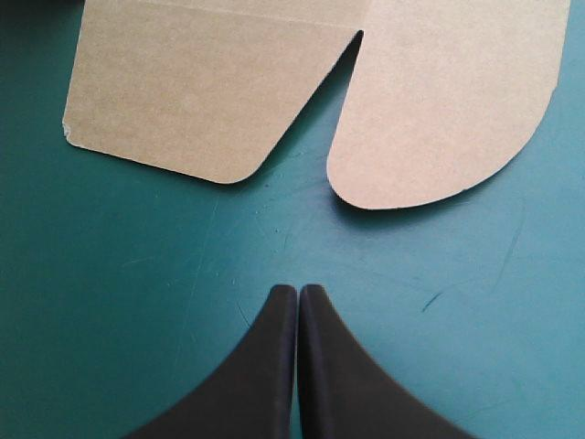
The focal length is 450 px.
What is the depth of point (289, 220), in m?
0.218
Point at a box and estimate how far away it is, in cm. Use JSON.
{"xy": [439, 101], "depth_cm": 21.6}
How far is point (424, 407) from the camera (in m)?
0.068
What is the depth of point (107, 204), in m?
0.235
